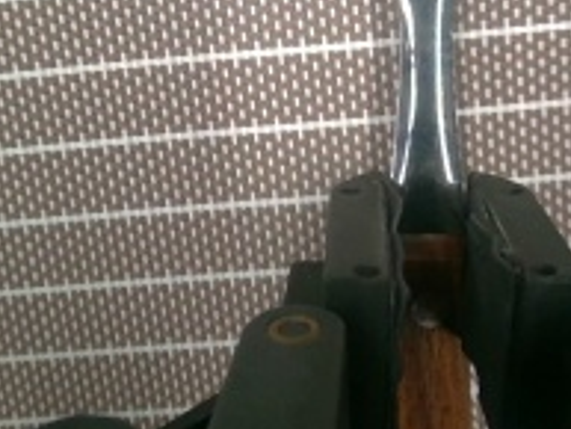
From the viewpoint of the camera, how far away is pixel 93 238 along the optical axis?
0.396ft

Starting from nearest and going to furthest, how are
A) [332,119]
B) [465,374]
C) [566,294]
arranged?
[566,294] → [465,374] → [332,119]

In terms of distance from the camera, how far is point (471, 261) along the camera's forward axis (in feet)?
0.269

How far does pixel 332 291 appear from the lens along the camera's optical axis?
0.233 feet

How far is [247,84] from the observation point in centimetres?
11.0

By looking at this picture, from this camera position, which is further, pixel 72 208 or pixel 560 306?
pixel 72 208

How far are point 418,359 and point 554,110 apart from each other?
0.163 ft

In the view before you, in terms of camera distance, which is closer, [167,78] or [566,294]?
[566,294]

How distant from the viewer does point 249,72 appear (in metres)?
0.109

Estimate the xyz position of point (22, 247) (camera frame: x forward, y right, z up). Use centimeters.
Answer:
(12.3, -4.7, -0.6)

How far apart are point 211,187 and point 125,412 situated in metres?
0.048

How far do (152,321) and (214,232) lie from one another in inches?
0.83

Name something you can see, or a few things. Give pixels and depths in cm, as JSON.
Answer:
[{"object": "fork", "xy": [427, 10], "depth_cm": 8.4}]

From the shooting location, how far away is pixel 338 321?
70 mm

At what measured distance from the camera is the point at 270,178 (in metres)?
0.114

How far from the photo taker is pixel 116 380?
128mm

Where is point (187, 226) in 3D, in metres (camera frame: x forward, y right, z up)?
(0.118, -0.017, -0.002)

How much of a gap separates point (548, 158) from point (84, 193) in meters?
0.082
